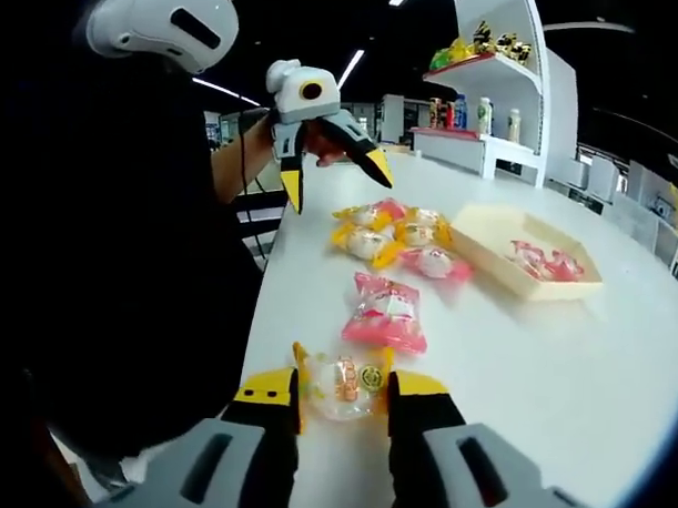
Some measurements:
The distance from the camera to the bowl seen at (530, 254) is 7.0 in.
The distance of the bowl seen at (530, 254) from the pink-wrapped marshmallow seen at (386, 314) is about 6.9 in.
Measured from the camera, the pink-wrapped marshmallow seen at (386, 314) is 5.2 in away.
The depth of the surface at (384, 165) is 9.5 in.
The camera sees the yellow-wrapped marshmallow seen at (340, 383) at a depth of 3.6 in.
